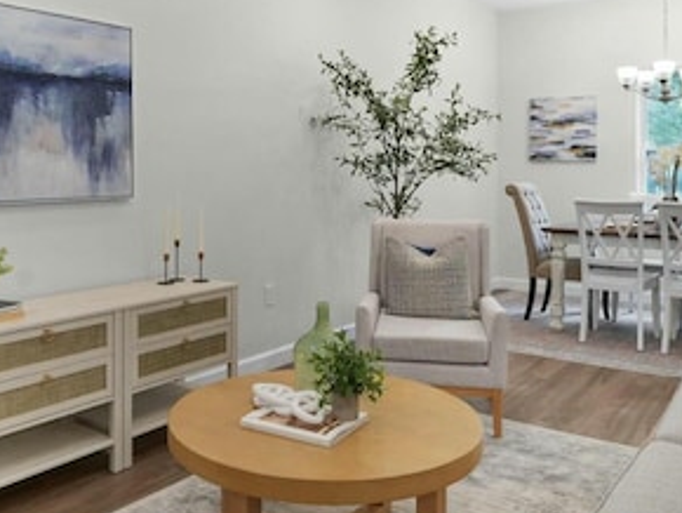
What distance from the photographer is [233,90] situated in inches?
158

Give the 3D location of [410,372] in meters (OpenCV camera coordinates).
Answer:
(0.30, 0.51, 3.42)

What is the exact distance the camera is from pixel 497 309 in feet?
11.3

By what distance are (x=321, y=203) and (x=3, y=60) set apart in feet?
7.70

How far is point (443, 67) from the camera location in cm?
617

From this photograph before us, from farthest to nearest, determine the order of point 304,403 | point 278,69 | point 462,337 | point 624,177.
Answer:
point 624,177 > point 278,69 > point 462,337 > point 304,403

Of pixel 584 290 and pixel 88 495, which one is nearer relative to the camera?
pixel 88 495

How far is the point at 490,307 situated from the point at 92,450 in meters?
1.85

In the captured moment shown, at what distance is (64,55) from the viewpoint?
3.07m

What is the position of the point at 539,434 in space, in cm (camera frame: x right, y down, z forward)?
(88, 78, 348)

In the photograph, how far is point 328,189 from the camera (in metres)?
4.81

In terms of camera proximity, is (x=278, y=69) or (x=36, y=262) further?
(x=278, y=69)

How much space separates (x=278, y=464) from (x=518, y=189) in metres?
4.17

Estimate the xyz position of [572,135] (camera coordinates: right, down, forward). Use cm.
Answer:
(212, -115, 686)

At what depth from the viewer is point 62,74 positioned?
121 inches

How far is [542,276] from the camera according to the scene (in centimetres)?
569

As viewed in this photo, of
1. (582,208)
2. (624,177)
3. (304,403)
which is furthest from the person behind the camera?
(624,177)

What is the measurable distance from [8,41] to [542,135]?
17.4 feet

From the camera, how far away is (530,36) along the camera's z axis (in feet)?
22.8

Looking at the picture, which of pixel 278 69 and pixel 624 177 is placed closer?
pixel 278 69

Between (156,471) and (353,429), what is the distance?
121cm

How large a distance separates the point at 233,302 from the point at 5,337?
122 cm

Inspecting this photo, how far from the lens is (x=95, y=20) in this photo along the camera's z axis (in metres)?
3.19
